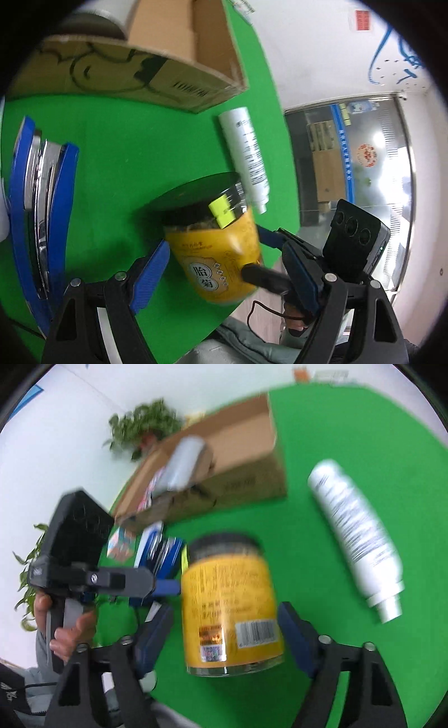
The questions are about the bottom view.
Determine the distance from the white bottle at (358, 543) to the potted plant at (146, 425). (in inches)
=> 44.7 inches
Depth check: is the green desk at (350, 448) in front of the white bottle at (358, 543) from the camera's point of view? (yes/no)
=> No
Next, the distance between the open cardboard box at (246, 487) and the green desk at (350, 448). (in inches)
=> 9.2 inches
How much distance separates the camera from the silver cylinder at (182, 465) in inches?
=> 11.9 inches
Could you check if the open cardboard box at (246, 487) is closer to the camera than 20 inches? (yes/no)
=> Yes
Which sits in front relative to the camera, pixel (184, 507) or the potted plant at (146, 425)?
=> Pixel (184, 507)
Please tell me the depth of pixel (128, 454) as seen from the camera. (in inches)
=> 35.1 inches
